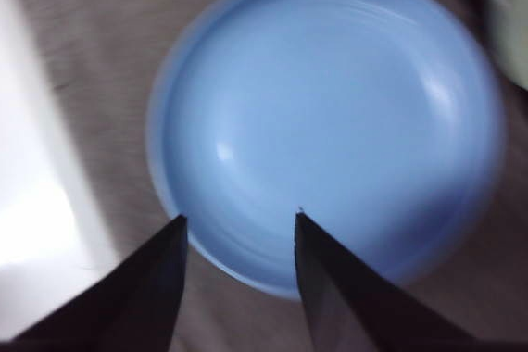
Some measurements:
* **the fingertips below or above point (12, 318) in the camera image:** above
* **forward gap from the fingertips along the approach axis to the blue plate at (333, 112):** 14.4 centimeters
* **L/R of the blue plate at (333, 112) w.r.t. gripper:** right
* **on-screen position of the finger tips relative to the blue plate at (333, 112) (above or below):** below
